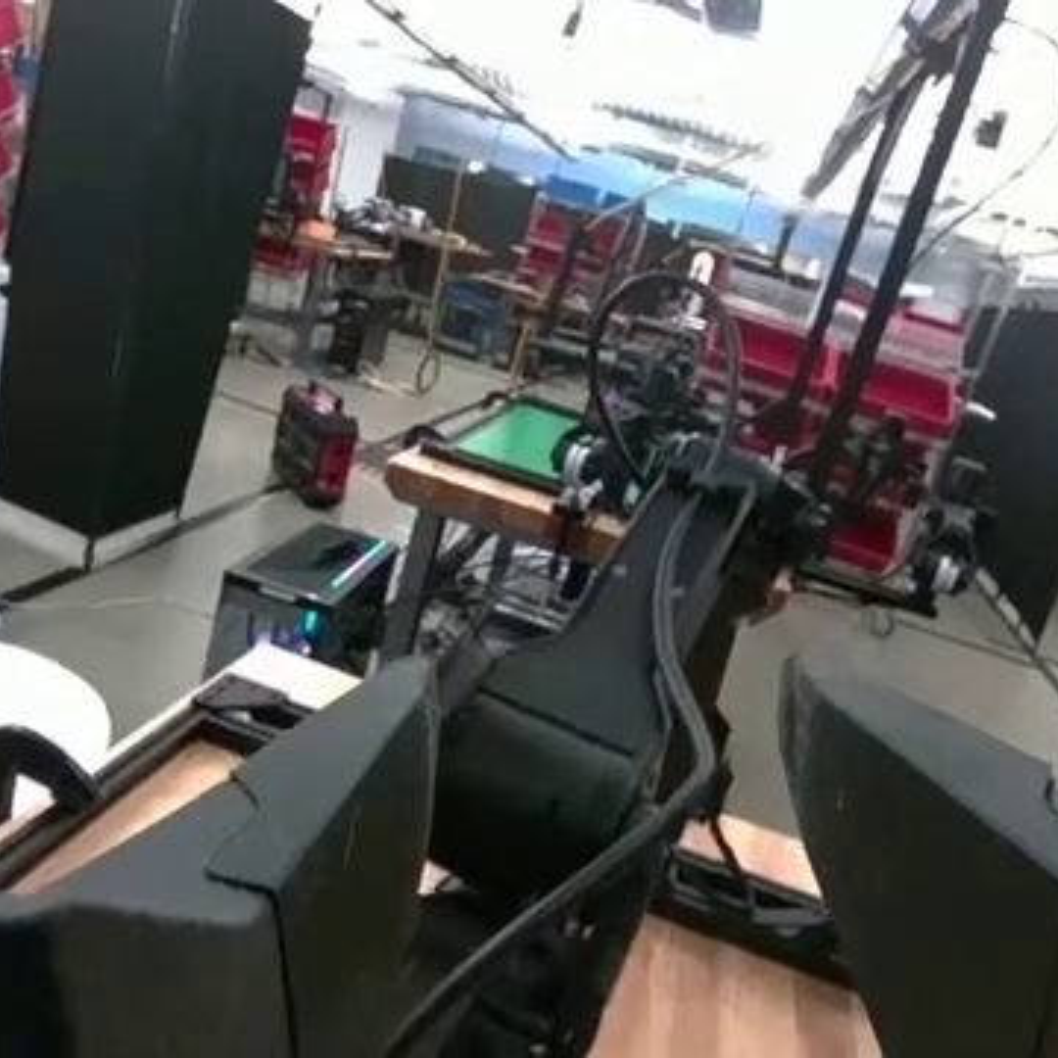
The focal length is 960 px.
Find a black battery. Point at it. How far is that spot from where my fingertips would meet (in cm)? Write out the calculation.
Where the fingertips would meet: at (623, 703), depth ≈ 11.0 cm
Black battery: at (315, 430), depth ≈ 400.0 cm
Ahead = object depth − fingertip depth = 400.0 − 11.0 = 389.0 cm
Right of the fingertips ≈ -92.9 cm
Down from the fingertips ≈ -46.8 cm
Distance = √(ahead² + right² + down²) = √(389.0² + (-92.9)² + (-46.8)²) = 402.7 cm
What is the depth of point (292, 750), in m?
0.078
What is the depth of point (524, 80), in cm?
556.1
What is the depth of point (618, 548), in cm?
37.6
